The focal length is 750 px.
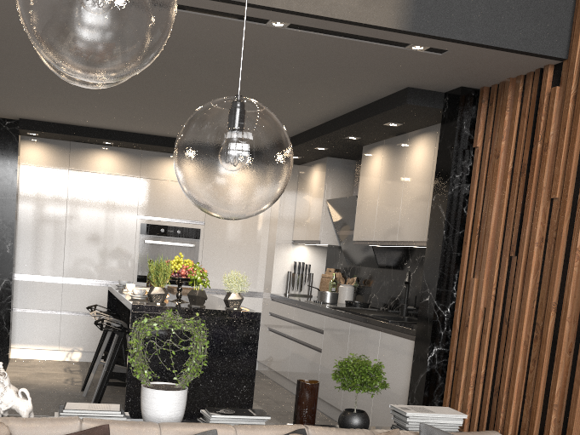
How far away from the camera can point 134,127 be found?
23.8 feet

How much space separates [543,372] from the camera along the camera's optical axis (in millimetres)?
3783

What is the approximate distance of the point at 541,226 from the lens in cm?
402

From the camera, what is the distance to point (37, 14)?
109 centimetres

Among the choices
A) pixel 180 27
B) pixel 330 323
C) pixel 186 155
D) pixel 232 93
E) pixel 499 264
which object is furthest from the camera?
pixel 330 323

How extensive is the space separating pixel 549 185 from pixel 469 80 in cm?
90

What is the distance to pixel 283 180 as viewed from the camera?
1.48 m

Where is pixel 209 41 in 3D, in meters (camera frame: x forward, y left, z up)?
(4.19, 0.43, 0.92)

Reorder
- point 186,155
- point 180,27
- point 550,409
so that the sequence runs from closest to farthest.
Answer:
point 186,155 → point 550,409 → point 180,27

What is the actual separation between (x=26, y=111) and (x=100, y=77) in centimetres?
615

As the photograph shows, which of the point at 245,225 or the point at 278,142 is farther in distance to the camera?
the point at 245,225

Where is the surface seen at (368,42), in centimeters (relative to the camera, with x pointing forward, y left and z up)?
(402, -39, 86)

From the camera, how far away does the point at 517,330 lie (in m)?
4.08

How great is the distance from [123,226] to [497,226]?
4656mm

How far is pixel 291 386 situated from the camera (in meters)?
7.21

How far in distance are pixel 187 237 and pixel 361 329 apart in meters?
3.03

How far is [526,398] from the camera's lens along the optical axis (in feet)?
12.8

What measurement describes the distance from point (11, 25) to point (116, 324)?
2473 mm

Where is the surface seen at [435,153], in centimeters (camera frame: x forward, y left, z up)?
(538, -99, 42)

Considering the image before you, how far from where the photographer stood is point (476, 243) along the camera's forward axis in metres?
4.59

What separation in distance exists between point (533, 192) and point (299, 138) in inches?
120

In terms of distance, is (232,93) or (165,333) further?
(232,93)

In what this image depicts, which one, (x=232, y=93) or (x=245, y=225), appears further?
(x=245, y=225)
